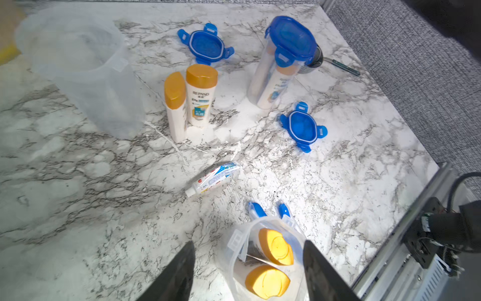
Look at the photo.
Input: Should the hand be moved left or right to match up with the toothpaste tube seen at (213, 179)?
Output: left
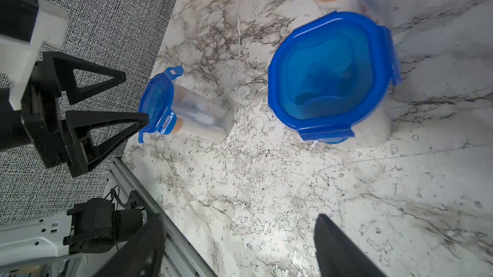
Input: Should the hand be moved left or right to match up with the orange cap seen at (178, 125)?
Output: left
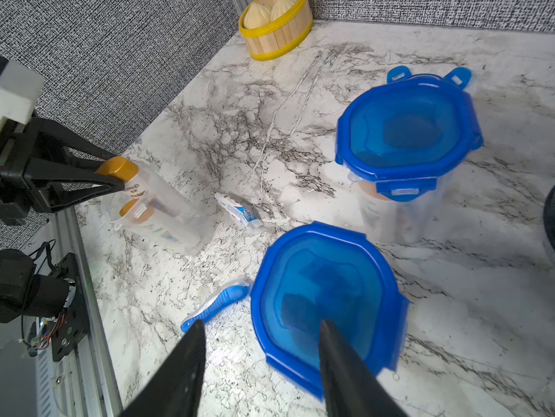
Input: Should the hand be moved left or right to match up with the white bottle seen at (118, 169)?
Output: left
